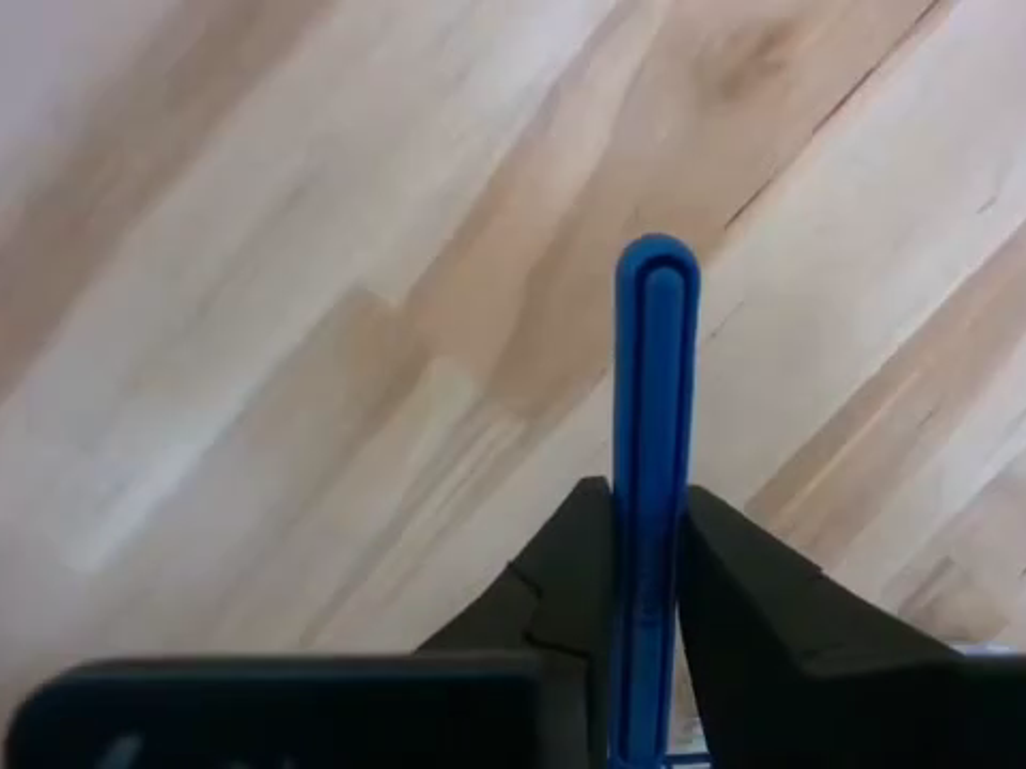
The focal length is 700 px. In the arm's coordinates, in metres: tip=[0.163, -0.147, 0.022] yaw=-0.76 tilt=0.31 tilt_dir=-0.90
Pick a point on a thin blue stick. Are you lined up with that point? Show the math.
Thin blue stick: pixel (655, 387)
Where the gripper would land: (596, 450)
Error right in the image ≈ -0.004 m
Error up in the image ≈ 0.026 m
Image right, in the arm's axes = (cos(yaw), sin(yaw)) = (cos(-0.76), sin(-0.76)) = (0.725, -0.689)
Image up, in the arm's axes = (-sin(yaw), cos(yaw)) = (0.689, 0.725)
Move = error right × image right + error up × image up = -0.004 × (0.725, -0.689) + 0.026 × (0.689, 0.725) = (0.015, 0.022) m
Goal = tip + move = (0.163, -0.147) + (0.015, 0.022) = (0.178, -0.125) m
Distance to move = √(0.015² + 0.022²) = 0.027 m
Lined up (within 0.02 m)? 0.027 ≥ 0.02, so no
